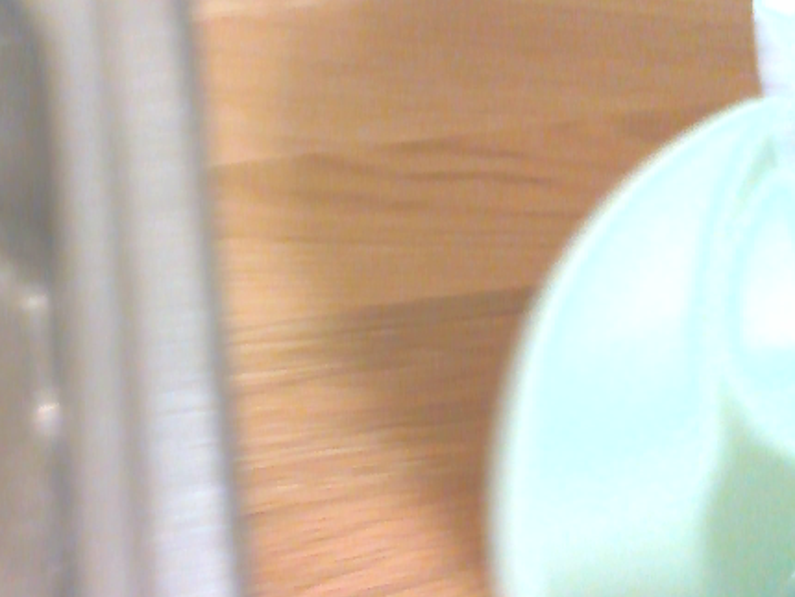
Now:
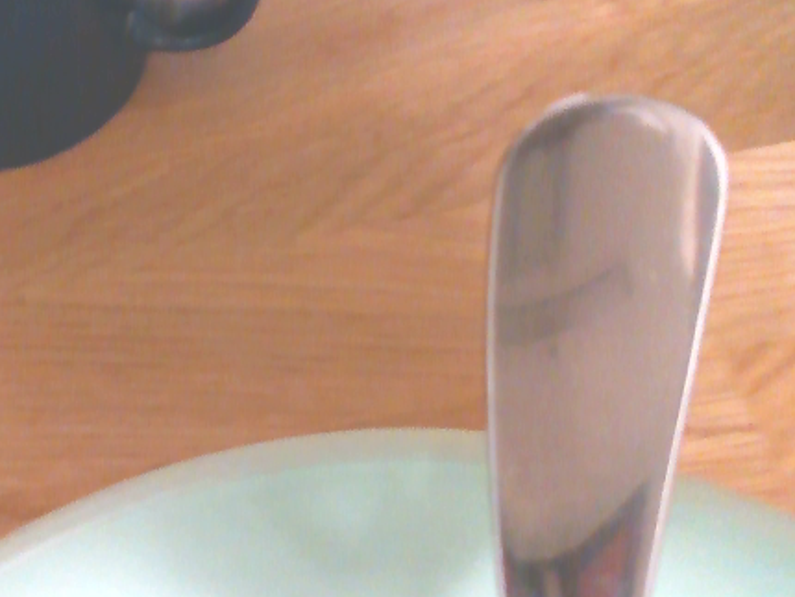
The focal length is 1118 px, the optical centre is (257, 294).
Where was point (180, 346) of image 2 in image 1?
[579, 38]
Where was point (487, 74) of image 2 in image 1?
out of view
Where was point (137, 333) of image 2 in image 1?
[545, 26]
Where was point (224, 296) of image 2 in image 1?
[610, 2]
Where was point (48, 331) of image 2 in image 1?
[476, 19]
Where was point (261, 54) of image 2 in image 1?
out of view
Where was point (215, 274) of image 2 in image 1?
out of view
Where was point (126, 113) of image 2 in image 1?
out of view
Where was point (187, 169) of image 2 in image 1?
out of view
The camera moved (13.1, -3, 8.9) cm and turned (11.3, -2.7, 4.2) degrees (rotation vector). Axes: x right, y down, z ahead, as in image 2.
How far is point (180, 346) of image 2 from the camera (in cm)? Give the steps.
Same point in image 1: (579, 38)
Lens distortion: small
With the camera's turn undone = (579, 38) rotated by (-11.3, 2.7, -4.2) degrees = (616, 236)
Shift in x = 616 - 180 = 436 px
Pixels from centre = 616 - 257 = 359 px
Depth = (focal length * move right - pixels from centre * move ahead) / shift = (1118 * 13.1 - 359 * 8.9) / 436 = (14645.8 - 3195.1) / 436 = 11450.7 / 436 = 26.3 cm
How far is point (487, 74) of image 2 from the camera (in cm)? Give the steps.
Same point in image 1: out of view, so can't triangulate
Estimated depth: about 30.0 cm
